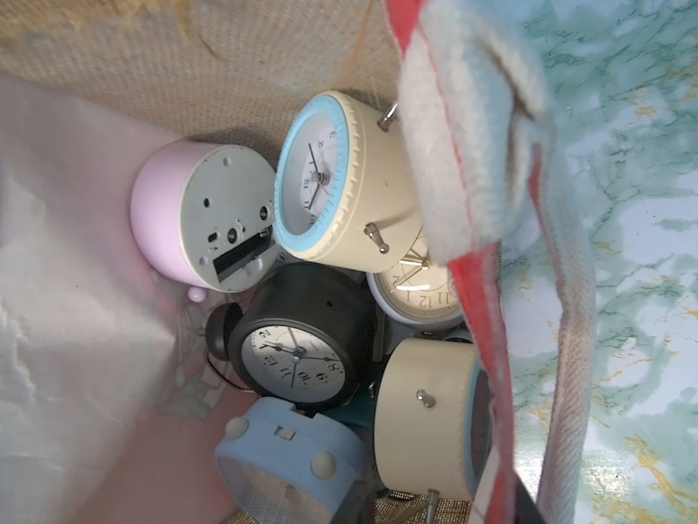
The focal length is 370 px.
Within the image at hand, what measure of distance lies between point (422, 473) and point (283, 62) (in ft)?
0.657

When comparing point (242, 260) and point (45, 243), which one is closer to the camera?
point (45, 243)

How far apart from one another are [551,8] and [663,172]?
0.148 meters

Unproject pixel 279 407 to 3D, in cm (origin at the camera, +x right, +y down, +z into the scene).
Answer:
(-4.2, 8.8, 24.7)

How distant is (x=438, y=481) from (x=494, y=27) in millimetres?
202

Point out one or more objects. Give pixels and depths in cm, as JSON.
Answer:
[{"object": "canvas bag", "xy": [217, 27], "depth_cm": 13.2}]

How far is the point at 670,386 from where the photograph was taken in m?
0.224

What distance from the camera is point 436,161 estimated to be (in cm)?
6.8

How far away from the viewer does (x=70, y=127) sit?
0.199 meters

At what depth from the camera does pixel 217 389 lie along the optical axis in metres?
0.281

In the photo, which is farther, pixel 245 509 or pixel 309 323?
pixel 245 509

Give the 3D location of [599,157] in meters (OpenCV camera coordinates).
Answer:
(0.188, -0.073, 0.254)

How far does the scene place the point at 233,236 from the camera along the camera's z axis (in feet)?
0.821

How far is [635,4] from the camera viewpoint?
0.251 meters

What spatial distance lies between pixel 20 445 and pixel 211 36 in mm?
173

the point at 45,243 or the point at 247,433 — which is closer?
the point at 45,243

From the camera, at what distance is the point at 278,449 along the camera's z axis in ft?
0.744

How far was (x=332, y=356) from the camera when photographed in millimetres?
227
